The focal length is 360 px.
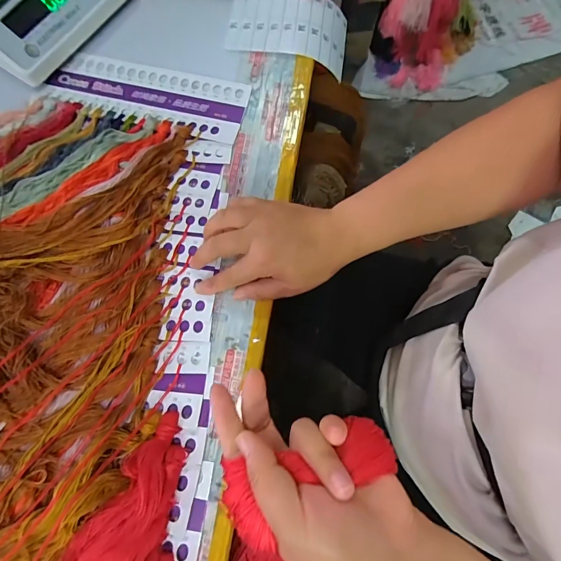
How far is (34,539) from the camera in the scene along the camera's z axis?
0.28 meters

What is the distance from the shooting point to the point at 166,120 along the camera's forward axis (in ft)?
1.36

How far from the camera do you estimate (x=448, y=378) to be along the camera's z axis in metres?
0.32

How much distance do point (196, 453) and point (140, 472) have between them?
0.05 metres

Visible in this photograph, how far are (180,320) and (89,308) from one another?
0.08 metres

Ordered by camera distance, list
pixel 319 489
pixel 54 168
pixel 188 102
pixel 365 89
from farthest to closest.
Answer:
pixel 365 89 → pixel 188 102 → pixel 54 168 → pixel 319 489

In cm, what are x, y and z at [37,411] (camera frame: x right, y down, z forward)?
(-21.0, 11.3, 31.3)

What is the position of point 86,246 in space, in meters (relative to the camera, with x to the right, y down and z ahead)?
(-0.187, -0.033, 0.349)

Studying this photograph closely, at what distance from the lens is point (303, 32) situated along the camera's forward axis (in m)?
0.44

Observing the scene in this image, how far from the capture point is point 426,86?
1107 millimetres

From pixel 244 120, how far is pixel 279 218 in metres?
0.16

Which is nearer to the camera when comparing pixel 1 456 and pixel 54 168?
pixel 1 456

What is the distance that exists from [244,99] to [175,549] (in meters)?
0.46

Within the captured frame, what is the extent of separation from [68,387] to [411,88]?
119.4cm

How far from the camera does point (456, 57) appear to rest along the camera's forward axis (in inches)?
44.48

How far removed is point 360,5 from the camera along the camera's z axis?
0.92m

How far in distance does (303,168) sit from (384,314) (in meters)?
0.35

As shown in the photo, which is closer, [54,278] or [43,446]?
[43,446]

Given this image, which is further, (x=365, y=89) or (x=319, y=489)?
(x=365, y=89)

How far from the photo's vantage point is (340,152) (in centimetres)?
75.7

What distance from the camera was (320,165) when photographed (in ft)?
2.42

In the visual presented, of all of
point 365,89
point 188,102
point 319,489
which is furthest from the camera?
point 365,89

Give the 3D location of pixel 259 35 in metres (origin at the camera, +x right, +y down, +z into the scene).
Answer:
(-0.026, -0.303, 0.448)
